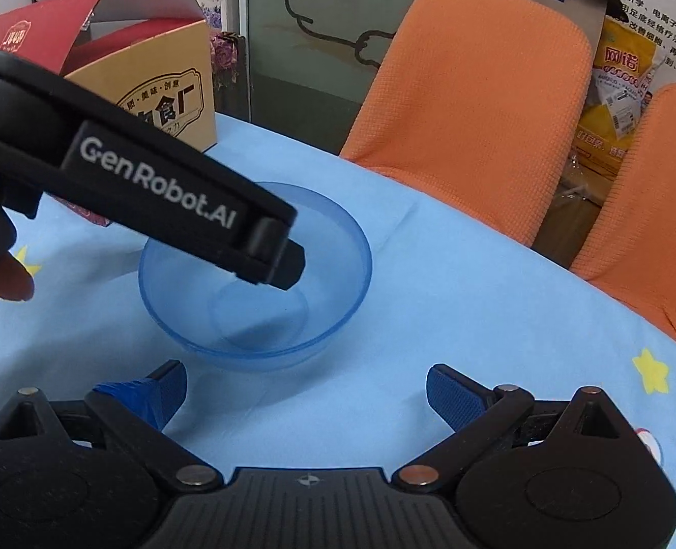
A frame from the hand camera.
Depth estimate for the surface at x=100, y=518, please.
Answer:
3.8 cm
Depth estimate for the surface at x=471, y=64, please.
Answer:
53.7 cm
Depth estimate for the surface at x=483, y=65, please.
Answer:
52.5 cm
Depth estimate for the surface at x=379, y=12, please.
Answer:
103.1 cm
